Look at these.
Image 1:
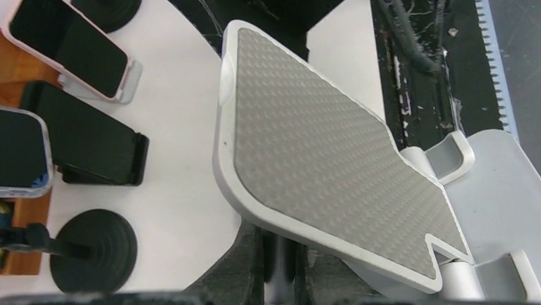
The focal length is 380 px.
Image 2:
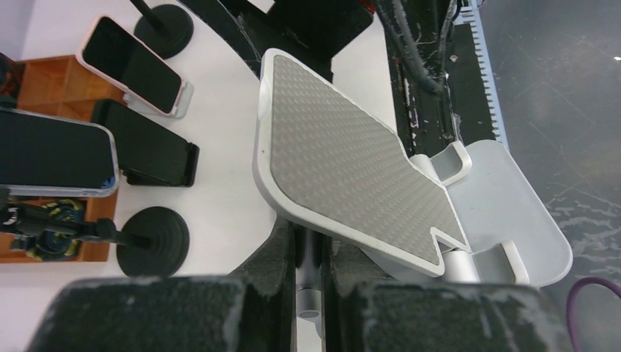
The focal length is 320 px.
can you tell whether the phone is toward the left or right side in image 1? left
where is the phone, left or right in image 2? left
